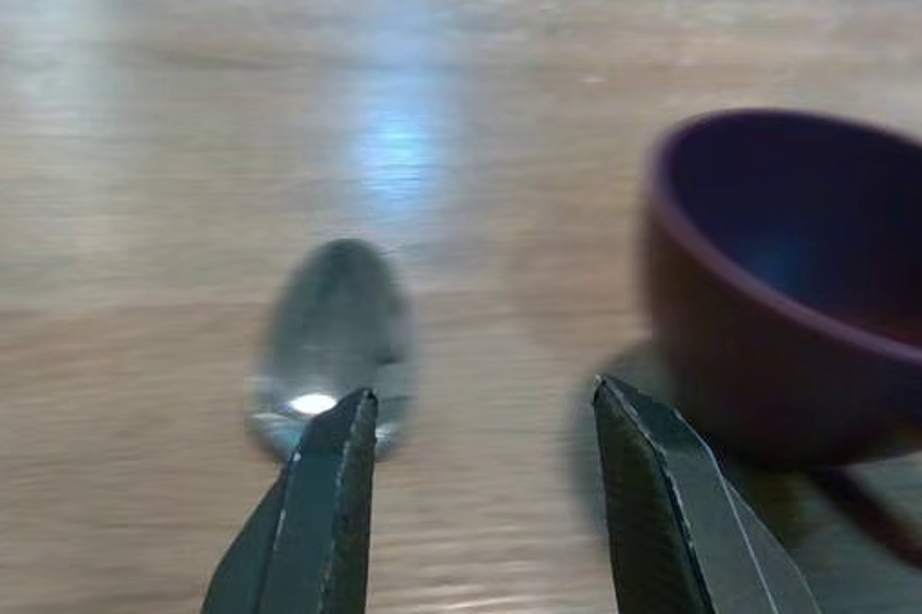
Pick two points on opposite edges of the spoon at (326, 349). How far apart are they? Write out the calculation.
Physical size ≈ 3.8 cm
Endpoints: (259, 349), (410, 349)
Size in the image = 410 - 259 = 151 px
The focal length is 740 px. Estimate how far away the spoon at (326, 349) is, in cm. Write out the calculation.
Depth = focal length × physical size / size in the image = 740 × 3.8 / 151 = 18.6 cm
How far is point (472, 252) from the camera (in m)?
0.24
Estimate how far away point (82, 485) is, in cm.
17.0
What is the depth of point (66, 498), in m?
0.17
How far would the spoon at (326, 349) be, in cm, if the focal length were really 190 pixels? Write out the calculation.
Depth = focal length × physical size / size in the image = 190 × 3.8 / 151 = 4.8 cm
